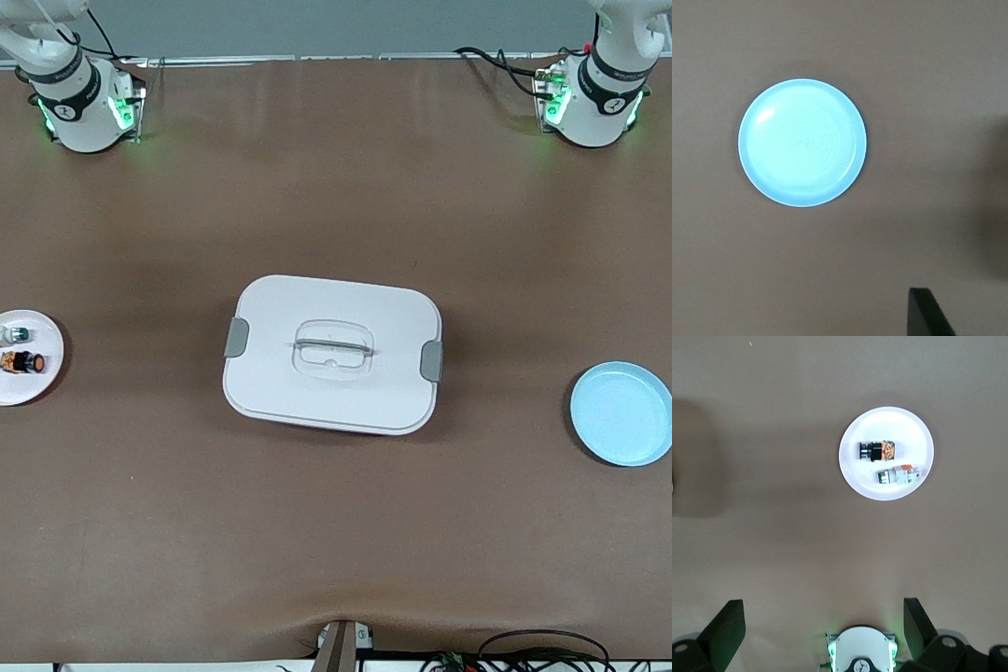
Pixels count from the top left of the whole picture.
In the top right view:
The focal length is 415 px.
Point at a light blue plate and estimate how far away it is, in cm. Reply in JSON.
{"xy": [802, 142], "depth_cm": 61.4}
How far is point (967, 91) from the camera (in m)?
0.62
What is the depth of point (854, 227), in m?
0.63
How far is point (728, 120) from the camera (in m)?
0.62
